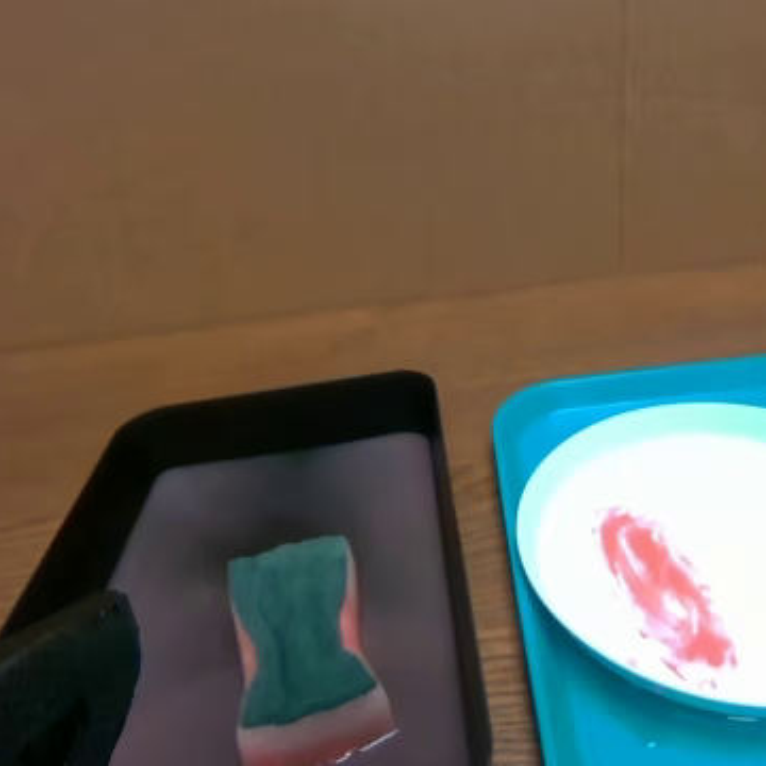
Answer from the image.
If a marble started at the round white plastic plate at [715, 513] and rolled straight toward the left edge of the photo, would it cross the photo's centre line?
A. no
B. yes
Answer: B
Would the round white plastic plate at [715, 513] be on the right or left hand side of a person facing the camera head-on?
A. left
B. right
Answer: A
